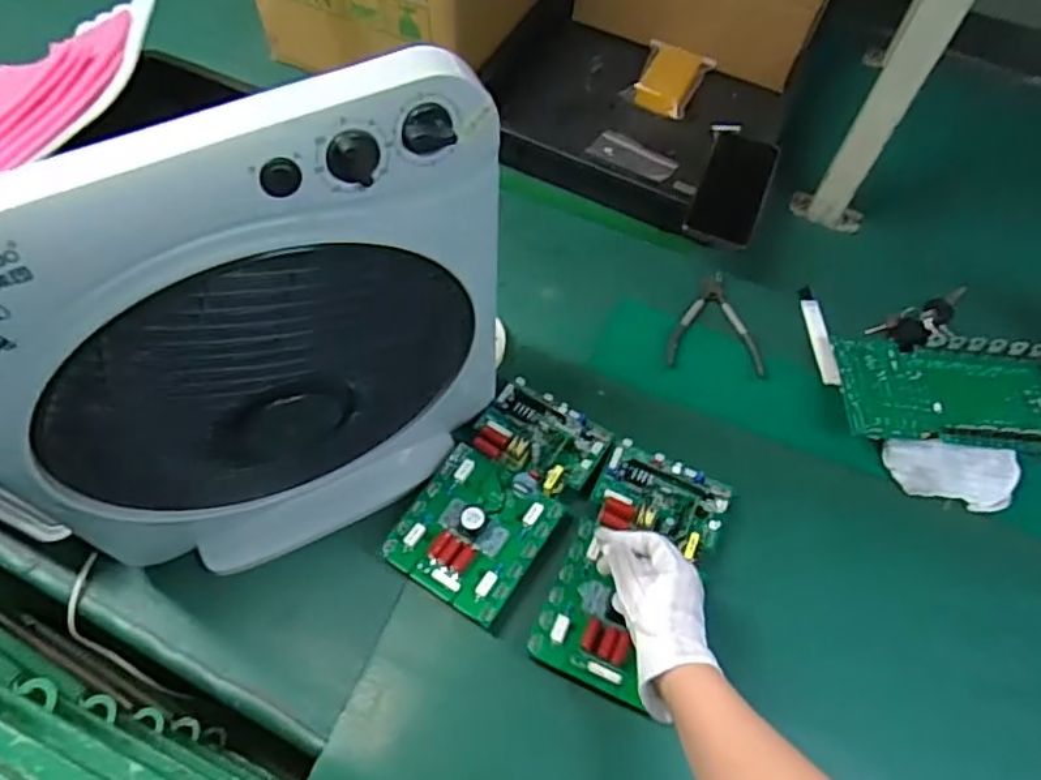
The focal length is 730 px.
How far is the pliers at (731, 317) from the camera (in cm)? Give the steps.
Edge pixels: (717, 272), (762, 378)
Real size across the line of sight ≈ 13.1 cm
Size in the image = √((762 - 717)² + (378 - 272)²) = 115 px
Distance = focal length · real size / size in the image = 730 · 13.1 / 115 = 83.2 cm
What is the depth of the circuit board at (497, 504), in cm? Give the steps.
Edge pixels: (560, 400), (431, 593)
Real size across the line of sight ≈ 22.3 cm
Size in the image = √((560 - 431)² + (593 - 400)²) = 232 px
Distance = focal length · real size / size in the image = 730 · 22.3 / 232 = 70.2 cm
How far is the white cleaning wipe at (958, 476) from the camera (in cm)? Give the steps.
Edge pixels: (881, 460), (1021, 478)
Real size across the line of sight ≈ 14.3 cm
Size in the image = √((1021 - 881)² + (478 - 460)²) = 141 px
Distance = focal length · real size / size in the image = 730 · 14.3 / 141 = 74.0 cm
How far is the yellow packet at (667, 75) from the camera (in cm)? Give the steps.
Edge pixels: (685, 49), (656, 114)
Real size across the line of sight ≈ 9.8 cm
Size in the image = √((685 - 656)² + (114 - 49)²) = 71 px
Distance = focal length · real size / size in the image = 730 · 9.8 / 71 = 100.8 cm
